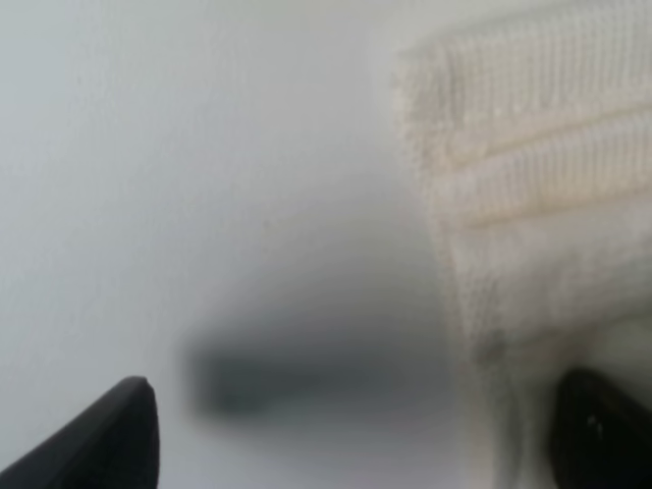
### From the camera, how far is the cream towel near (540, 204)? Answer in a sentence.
The cream towel near (540, 204) is at a depth of 11.0 cm.

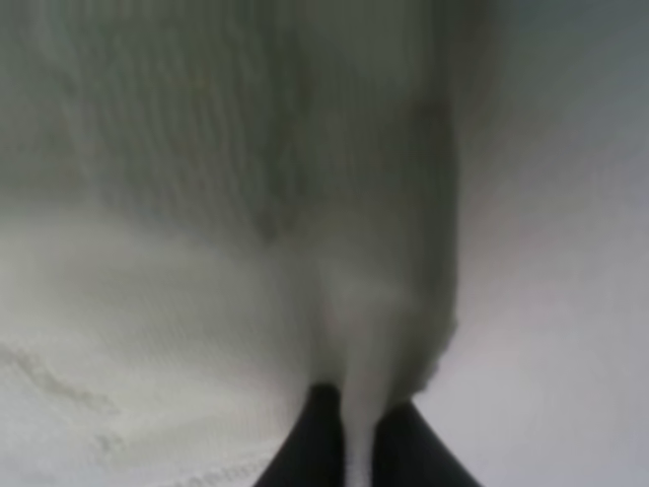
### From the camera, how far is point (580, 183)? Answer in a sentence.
Point (580, 183) is at a depth of 9.3 cm.

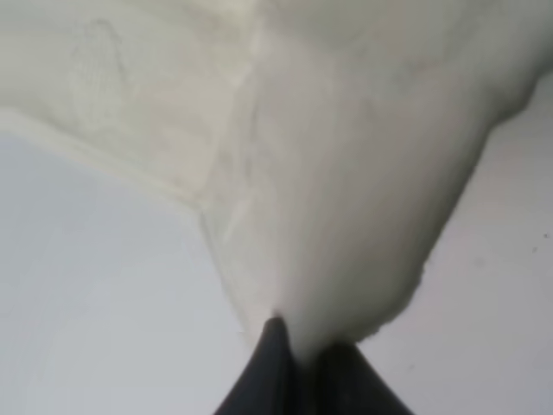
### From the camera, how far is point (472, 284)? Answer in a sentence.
Point (472, 284) is at a depth of 19.7 cm.

